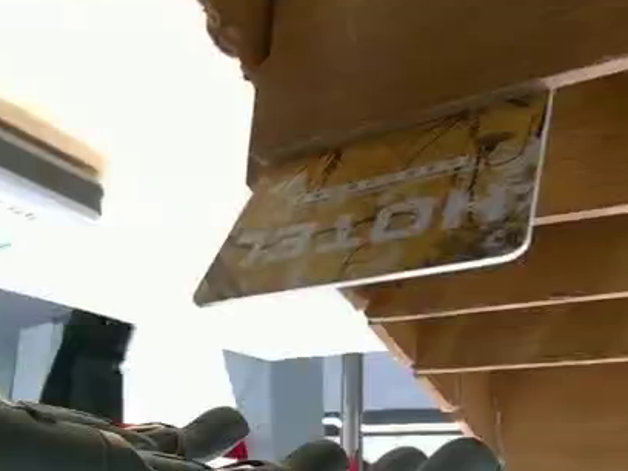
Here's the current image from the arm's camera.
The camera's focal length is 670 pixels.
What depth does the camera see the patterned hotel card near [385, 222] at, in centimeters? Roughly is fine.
roughly 10 centimeters

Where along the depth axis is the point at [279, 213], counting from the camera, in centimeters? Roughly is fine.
roughly 12 centimeters

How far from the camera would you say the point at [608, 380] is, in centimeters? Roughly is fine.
roughly 20 centimeters

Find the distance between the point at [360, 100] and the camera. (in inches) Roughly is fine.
roughly 5 inches

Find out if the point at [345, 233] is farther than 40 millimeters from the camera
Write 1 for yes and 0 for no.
1

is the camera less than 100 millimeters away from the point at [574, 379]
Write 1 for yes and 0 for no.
0

